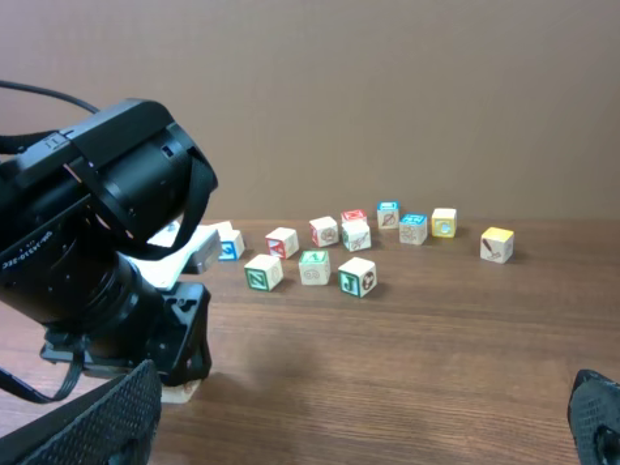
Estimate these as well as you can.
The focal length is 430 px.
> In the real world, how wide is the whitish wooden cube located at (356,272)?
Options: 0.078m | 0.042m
0.042m
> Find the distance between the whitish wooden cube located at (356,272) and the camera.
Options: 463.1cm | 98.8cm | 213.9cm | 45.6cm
45.6cm
